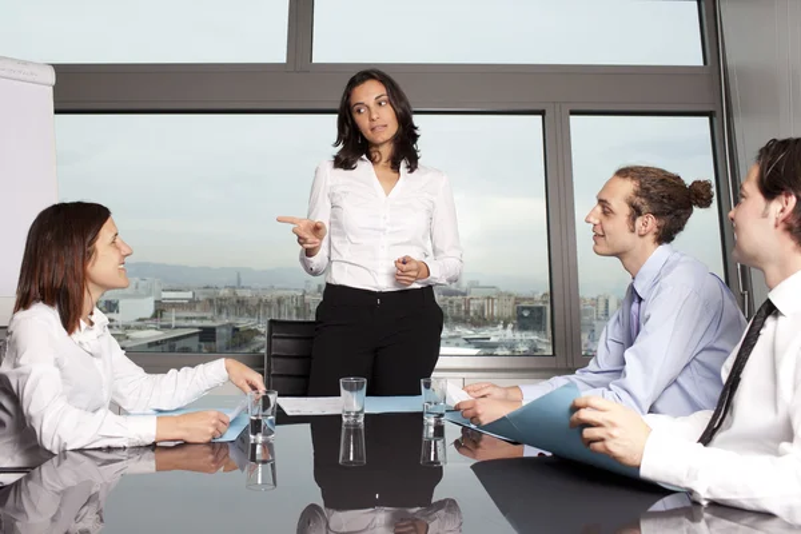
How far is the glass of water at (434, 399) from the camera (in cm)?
136.0
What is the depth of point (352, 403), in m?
1.364
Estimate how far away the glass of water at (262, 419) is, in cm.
124.7
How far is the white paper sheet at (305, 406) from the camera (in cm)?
165.4
